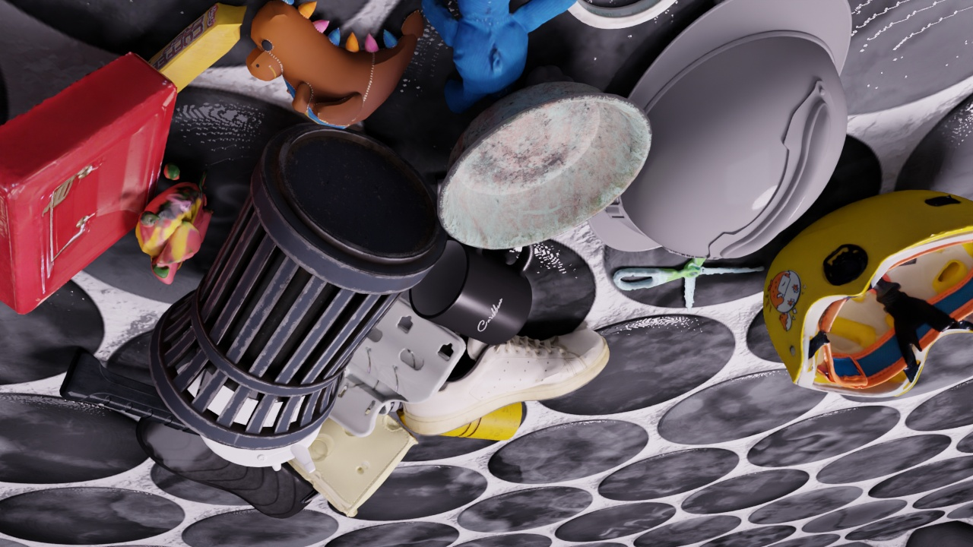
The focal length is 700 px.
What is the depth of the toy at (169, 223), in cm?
51.6
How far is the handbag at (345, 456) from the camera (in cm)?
80.9
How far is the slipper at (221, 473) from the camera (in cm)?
87.6
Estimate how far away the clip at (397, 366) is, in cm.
69.0
